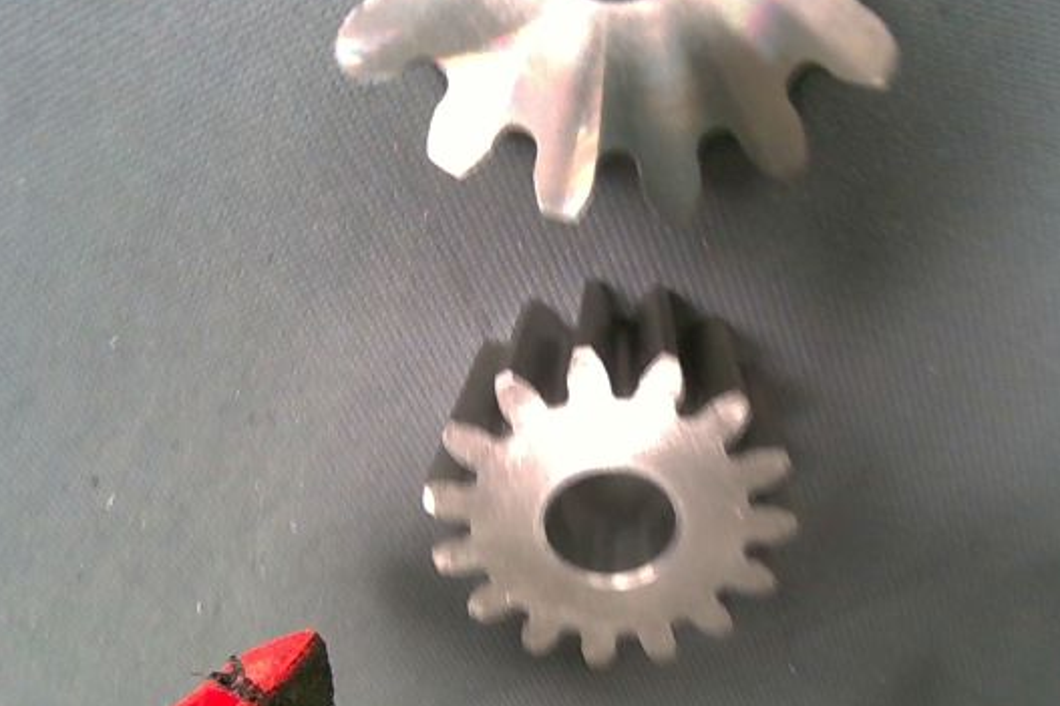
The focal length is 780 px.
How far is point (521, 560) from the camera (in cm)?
9.1
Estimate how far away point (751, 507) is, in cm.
8.8
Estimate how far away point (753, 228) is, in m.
0.098
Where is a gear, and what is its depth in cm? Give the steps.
Pixel: (598, 489)
Opposite edges: (521, 321), (675, 644)
Size in the image = sqrt((675 - 521)**2 + (644 - 321)**2) = 358 px
Actual size ~ 4.4 cm
Depth = focal length * actual size / size in the image = 780 * 4.4 / 358 = 9.6 cm
